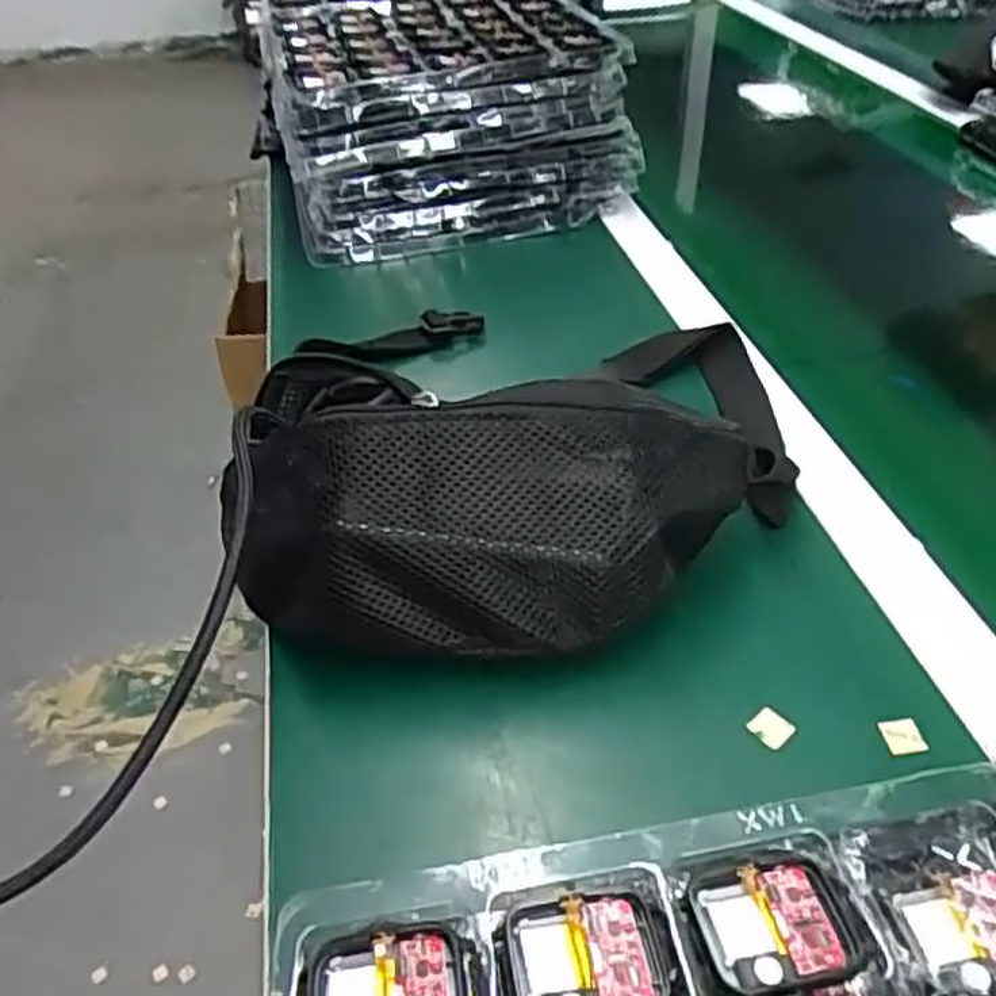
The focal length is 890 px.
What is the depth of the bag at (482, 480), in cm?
43.5
